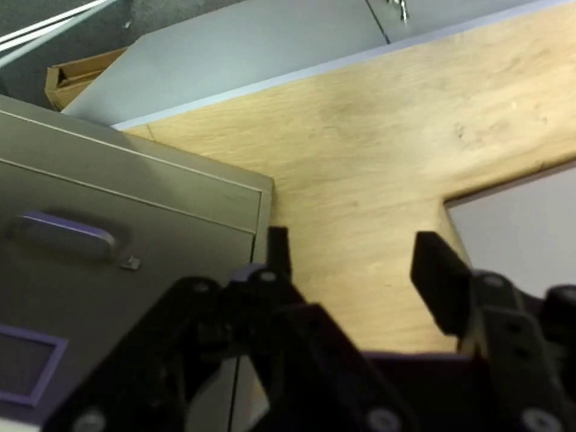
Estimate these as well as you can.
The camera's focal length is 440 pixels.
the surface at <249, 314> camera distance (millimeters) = 116
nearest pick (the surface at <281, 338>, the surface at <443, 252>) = surface at <281, 338>
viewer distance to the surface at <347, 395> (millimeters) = 74
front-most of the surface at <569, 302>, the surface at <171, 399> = surface at <171, 399>
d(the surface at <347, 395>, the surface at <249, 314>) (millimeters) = 47
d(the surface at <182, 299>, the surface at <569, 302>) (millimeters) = 100
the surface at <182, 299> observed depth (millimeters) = 111
